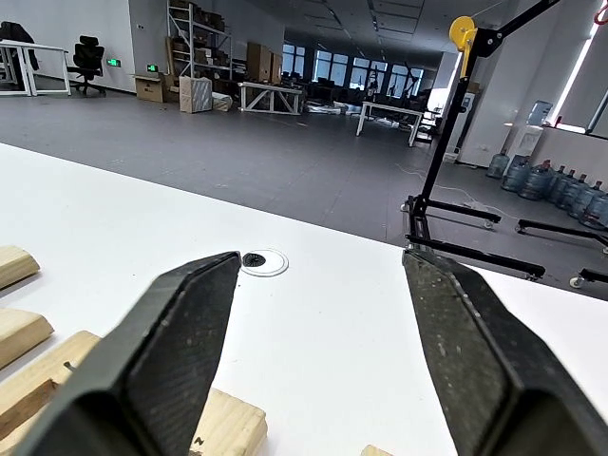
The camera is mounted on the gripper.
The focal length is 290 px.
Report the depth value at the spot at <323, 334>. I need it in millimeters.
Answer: 262mm
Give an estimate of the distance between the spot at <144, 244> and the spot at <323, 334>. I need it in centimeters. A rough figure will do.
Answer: 24cm
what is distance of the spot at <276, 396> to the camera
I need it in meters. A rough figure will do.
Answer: 0.21m
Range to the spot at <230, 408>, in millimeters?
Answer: 167mm
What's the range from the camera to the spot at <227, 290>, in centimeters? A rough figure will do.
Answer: 9cm
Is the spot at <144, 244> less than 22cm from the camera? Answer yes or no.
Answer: no
